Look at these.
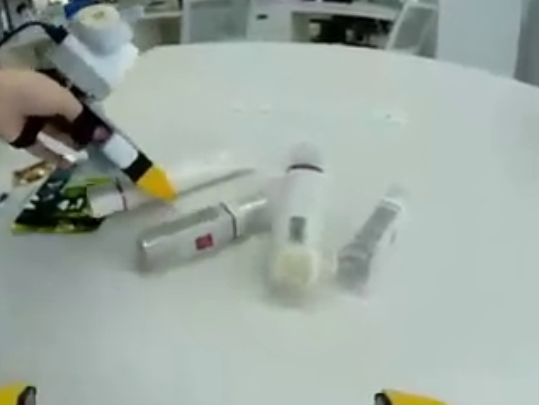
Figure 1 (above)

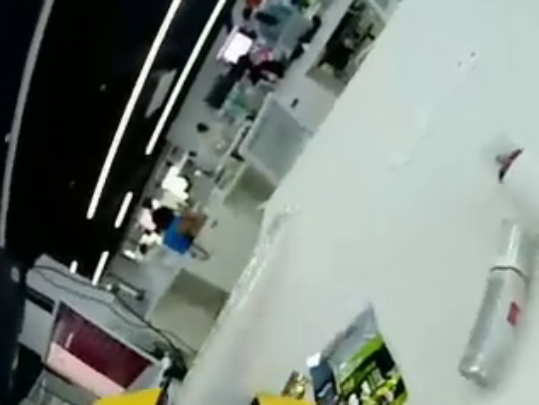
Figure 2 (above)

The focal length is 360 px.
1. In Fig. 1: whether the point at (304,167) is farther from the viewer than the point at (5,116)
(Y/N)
Y
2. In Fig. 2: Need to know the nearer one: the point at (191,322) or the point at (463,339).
point at (463,339)
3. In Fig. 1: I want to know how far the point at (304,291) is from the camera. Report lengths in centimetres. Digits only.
27
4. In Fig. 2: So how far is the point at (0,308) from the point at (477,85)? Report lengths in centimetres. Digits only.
87
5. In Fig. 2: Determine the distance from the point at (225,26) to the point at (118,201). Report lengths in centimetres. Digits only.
353
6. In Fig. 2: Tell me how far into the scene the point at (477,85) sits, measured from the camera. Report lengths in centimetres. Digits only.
41
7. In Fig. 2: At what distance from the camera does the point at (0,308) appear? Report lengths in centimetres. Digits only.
51
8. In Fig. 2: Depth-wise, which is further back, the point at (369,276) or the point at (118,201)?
point at (118,201)
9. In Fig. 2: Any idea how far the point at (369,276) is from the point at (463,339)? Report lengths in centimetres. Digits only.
20
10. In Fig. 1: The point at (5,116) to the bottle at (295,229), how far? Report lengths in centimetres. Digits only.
25
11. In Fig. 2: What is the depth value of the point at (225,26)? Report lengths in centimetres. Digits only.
563
